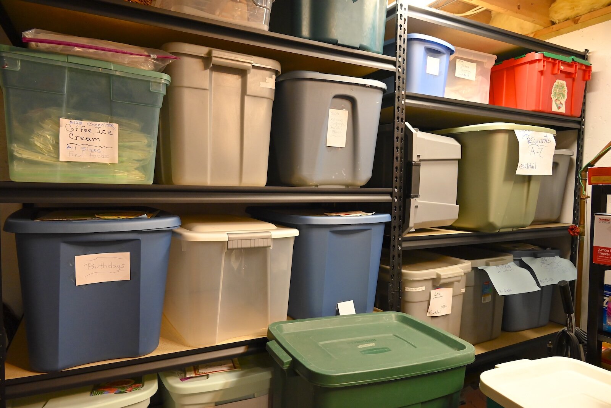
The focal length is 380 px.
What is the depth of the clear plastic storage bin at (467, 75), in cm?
199.0
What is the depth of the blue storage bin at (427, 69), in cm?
174.1
